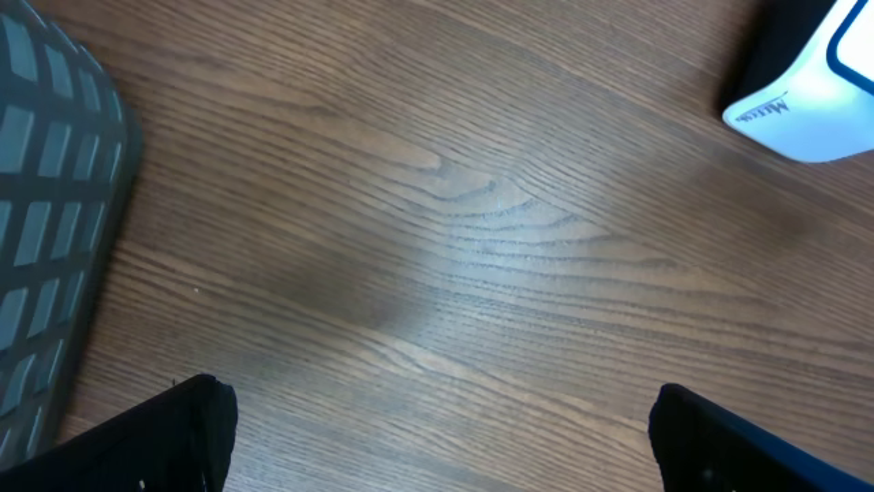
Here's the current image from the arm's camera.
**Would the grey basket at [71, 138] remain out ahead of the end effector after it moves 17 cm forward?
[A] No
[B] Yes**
A

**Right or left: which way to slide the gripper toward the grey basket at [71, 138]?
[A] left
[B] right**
A

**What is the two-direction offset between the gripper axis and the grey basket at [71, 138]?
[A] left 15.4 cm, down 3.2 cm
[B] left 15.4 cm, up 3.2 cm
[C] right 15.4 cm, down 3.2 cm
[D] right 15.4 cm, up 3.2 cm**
B

